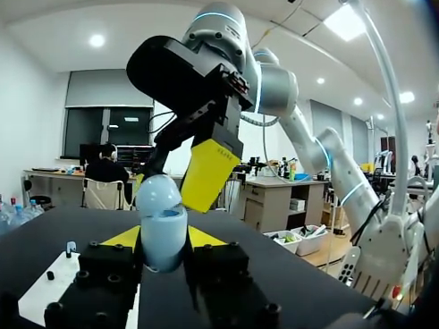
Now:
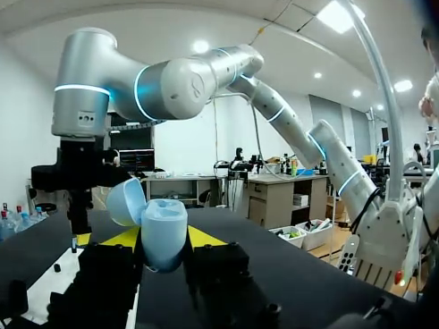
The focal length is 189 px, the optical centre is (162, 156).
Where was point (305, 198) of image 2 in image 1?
[301, 202]
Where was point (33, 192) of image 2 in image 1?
[28, 184]
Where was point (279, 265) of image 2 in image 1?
[283, 277]
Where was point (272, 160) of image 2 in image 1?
[270, 163]
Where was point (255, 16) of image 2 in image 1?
[261, 18]
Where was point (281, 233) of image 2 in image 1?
[276, 237]
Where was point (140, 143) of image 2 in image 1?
[138, 139]
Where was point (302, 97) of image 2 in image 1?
[304, 101]
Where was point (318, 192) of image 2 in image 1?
[315, 198]
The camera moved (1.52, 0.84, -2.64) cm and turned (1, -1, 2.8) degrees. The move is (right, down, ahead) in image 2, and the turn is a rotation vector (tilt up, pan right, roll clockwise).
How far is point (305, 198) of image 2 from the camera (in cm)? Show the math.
In image 1: (301, 202)
Lens distortion: too large to triangulate
Estimated depth ≈ 159.7 cm
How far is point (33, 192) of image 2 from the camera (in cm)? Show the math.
In image 1: (28, 184)
Lens distortion: too large to triangulate
Estimated depth ≈ 192.6 cm
